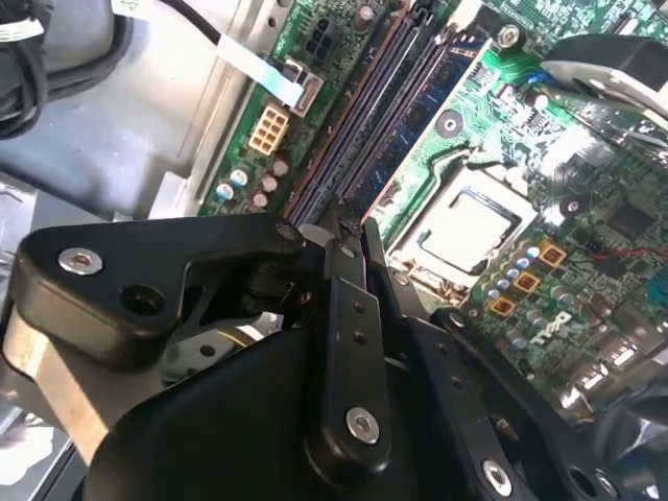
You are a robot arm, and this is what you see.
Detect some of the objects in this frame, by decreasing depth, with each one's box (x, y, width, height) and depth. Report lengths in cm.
- green computer motherboard: [200, 0, 468, 405]; 19.5 cm
- black cable: [0, 0, 134, 140]; 16.7 cm
- blue RAM stick: [345, 34, 142, 183]; 15.9 cm

